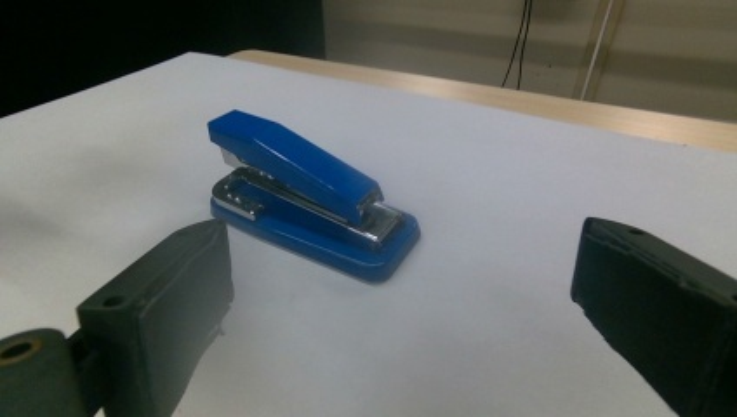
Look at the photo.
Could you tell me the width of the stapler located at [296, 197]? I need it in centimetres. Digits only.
5.7
